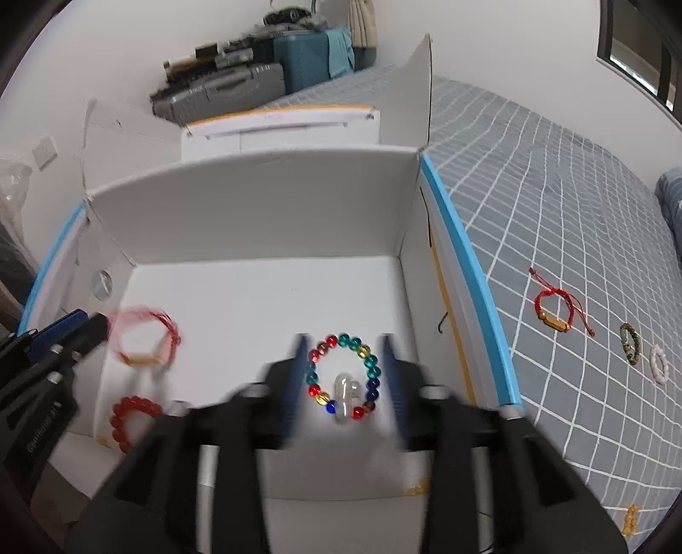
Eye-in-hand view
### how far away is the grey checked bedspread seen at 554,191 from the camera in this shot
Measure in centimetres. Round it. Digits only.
42

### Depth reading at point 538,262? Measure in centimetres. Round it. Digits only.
28

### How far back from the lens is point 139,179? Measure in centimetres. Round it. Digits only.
16

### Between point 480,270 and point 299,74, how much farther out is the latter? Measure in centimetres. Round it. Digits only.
64

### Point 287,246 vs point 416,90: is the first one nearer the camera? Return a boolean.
false

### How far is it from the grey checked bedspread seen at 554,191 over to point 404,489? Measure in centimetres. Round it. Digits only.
60

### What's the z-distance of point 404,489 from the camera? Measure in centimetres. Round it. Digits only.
14

